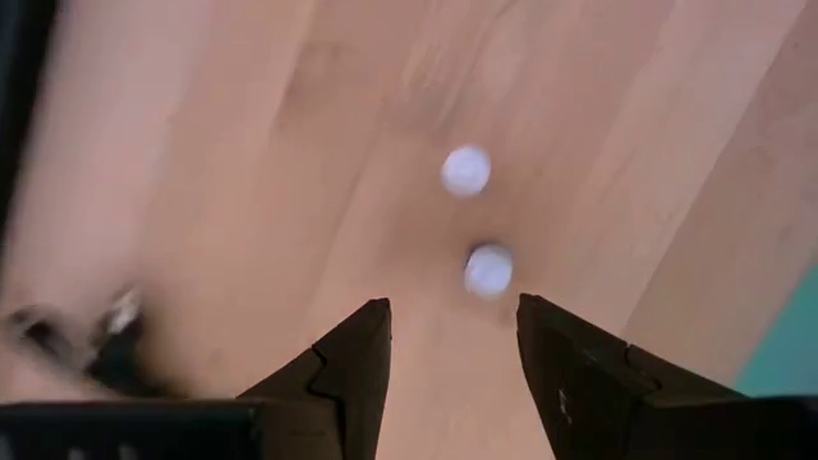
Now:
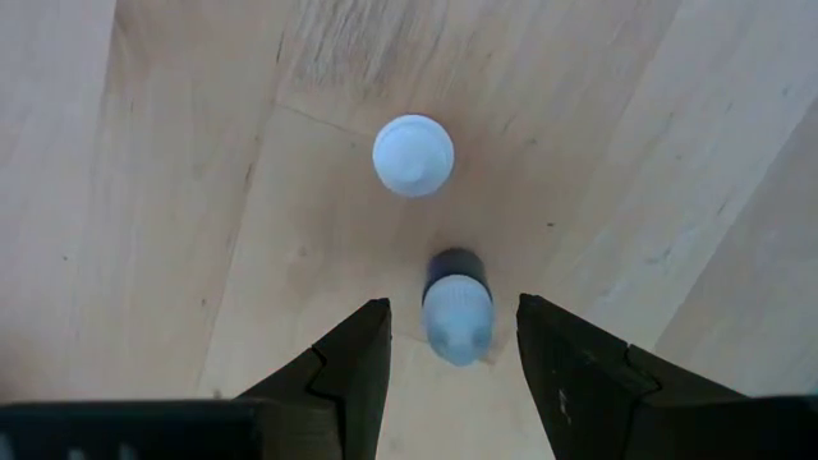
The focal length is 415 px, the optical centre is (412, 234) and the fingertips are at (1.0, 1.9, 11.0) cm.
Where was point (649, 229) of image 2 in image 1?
[619, 232]
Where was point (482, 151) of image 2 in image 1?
[507, 176]
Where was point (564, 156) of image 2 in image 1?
[561, 181]
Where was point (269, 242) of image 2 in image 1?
[362, 230]
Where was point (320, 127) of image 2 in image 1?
[406, 155]
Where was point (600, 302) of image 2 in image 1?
[588, 282]
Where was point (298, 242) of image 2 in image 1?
[382, 230]
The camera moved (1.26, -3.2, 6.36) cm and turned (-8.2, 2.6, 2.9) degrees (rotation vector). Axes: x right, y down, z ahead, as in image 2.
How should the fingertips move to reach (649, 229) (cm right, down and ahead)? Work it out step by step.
In image 1: (619, 232)
Lens distortion: small
Corrected for the turn = (619, 232) rotated by (8.2, -2.6, -2.9) degrees = (597, 163)
Shift in y = 163 - 229 = -66 px
Pixels from centre = 163 - 234 = -71 px
Depth = (focal length · move down - pixels from centre · move ahead) / shift = (415 · (-3.2) - (-71) · 6.36) / (-66) = (-1328 - (-451.56)) / (-66) = -876.44 / (-66) = 13.3 cm
Right of the camera = (x - centre x) · depth / focal length = (649 - 412) · 13.3 / 415 = 7.6 cm
Down from the camera = (y - centre y) · depth / focal length = (229 - 234) · 13.3 / 415 = -0.2 cm
From the fingertips = (right, down, depth) - fingertips = (7.6, -0.2, 13.3) - (1.0, 1.9, 11.0) = (6.6, -2.1, 2.3) cm
If I closed now, would that point be between the fingertips? no
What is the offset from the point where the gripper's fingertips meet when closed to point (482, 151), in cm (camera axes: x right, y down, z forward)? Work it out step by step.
In image 1: (507, 176)
Lens distortion: small
Corrected for the turn = (507, 176) rotated by (8.2, -2.6, -2.9) degrees = (485, 110)
Shift in y = 110 - 151 = -41 px
Pixels from centre = 110 - 234 = -124 px
Depth = (focal length · move down - pixels from centre · move ahead) / shift = (415 · (-3.2) - (-124) · 6.36) / (-41) = (-1328 - (-788.64)) / (-41) = -539.36 / (-41) = 13.2 cm
Right of the camera = (x - centre x) · depth / focal length = (482 - 412) · 13.2 / 415 = 2.2 cm
Down from the camera = (y - centre y) · depth / focal length = (151 - 234) · 13.2 / 415 = -2.6 cm
From the fingertips = (right, down, depth) - fingertips = (2.2, -2.6, 13.2) - (1.0, 1.9, 11.0) = (1.2, -4.5, 2.2) cm
If I closed now, would that point be between the fingertips? no
